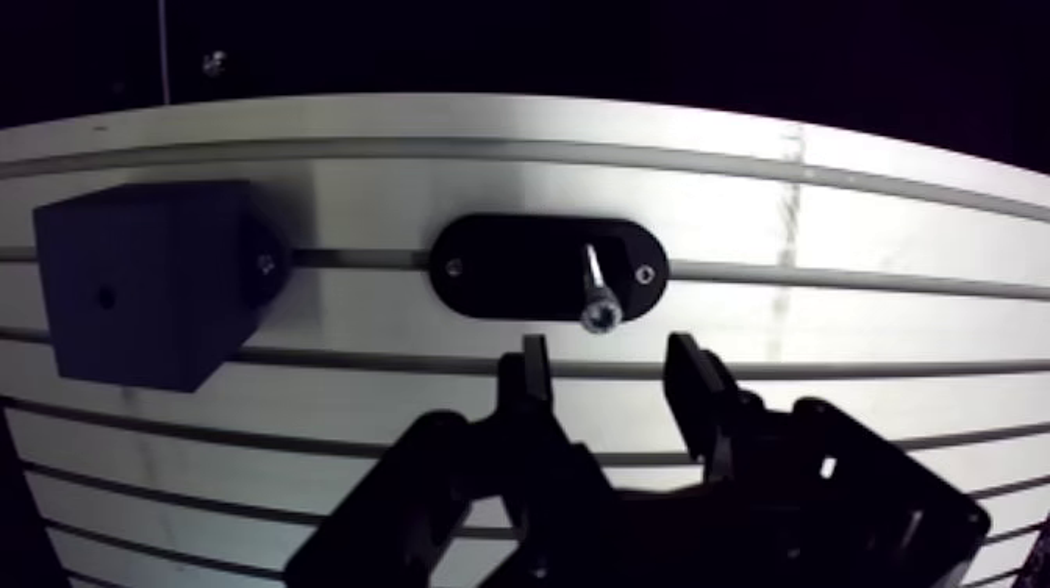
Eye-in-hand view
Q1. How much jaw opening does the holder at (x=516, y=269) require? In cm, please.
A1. 4.5 cm

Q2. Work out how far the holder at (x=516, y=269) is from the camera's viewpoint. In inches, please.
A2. 10.1 in

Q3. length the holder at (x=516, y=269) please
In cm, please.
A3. 10.5 cm

